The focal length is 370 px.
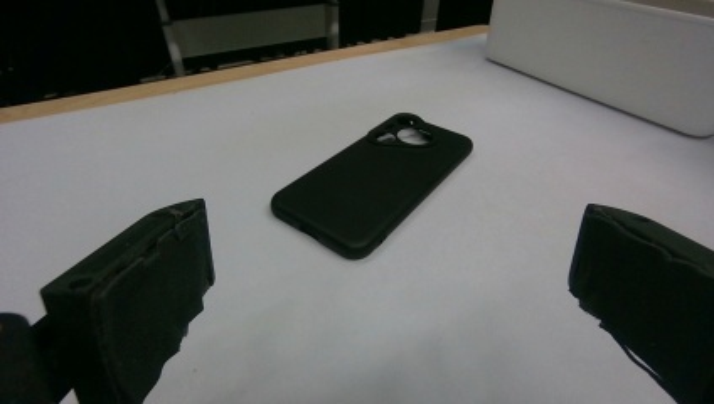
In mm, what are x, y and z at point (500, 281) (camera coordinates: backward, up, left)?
(-201, -44, -79)

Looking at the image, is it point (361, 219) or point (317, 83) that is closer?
point (361, 219)

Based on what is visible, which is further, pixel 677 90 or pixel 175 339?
pixel 677 90

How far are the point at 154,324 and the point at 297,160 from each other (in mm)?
228

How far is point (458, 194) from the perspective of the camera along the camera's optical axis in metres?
0.26

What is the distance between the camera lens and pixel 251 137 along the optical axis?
31.7 centimetres

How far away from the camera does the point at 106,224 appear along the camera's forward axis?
22.8cm

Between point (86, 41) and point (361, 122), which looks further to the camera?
point (86, 41)

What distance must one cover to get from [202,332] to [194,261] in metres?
0.11

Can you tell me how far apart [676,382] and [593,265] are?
25 mm

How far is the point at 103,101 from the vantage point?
0.41m

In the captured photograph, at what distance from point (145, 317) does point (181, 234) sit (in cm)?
1.8

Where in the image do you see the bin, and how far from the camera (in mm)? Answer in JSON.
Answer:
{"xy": [608, 58], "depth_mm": 361}

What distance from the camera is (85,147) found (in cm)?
29.7

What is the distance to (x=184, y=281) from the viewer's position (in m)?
0.08

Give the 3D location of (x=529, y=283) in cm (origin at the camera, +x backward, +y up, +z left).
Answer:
(-20.1, -4.5, -9.5)

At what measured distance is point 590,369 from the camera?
0.16 metres

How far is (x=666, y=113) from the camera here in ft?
1.11

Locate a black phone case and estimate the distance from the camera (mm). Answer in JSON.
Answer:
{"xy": [371, 179], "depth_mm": 257}
